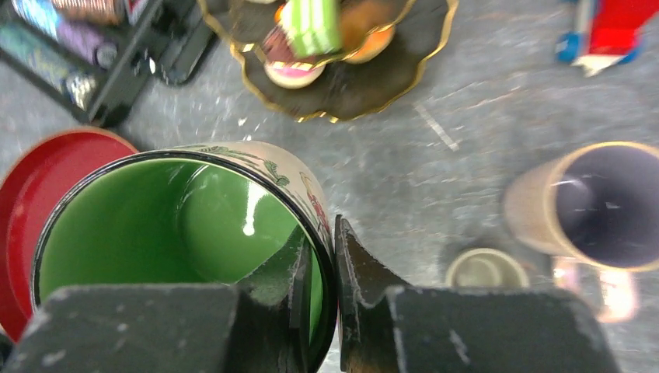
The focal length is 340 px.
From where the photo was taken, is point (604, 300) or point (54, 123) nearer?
point (604, 300)

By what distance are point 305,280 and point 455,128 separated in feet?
1.029

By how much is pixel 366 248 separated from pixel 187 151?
0.290 metres

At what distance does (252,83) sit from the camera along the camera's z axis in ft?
1.254

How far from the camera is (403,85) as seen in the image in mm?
342

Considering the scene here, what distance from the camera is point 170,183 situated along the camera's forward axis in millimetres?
158

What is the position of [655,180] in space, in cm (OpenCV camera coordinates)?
(21.9, -0.5, 22.3)

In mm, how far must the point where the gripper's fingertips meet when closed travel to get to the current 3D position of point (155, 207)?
78

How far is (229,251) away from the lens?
0.178 meters

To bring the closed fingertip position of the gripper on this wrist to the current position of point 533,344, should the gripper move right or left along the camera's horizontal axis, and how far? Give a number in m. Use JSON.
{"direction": "right", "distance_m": 0.021}

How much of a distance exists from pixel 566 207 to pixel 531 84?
0.131 metres

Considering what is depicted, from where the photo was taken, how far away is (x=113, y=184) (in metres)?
0.116

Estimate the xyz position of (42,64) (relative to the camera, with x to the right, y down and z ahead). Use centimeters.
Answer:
(-35.9, -15.4, 41.9)

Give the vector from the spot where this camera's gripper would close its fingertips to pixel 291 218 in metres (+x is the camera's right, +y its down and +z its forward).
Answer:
(-0.017, -0.001, 0.025)

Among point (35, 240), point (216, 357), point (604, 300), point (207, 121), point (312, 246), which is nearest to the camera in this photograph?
point (216, 357)

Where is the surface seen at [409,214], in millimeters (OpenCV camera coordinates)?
(89, 29, 363)

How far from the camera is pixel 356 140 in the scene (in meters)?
0.384

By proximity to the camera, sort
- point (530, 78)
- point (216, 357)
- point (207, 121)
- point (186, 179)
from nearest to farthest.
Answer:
point (216, 357) → point (186, 179) → point (530, 78) → point (207, 121)

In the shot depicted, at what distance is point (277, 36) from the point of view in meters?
0.275

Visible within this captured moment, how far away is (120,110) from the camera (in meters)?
0.438

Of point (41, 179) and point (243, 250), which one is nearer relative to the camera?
point (243, 250)

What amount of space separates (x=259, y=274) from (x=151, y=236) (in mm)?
93

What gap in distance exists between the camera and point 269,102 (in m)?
0.373

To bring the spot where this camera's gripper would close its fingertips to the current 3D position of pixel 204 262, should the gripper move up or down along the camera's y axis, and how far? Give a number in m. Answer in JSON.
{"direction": "down", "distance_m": 0.023}

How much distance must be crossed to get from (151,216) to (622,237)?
0.993 feet

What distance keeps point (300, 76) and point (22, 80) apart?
0.461 meters
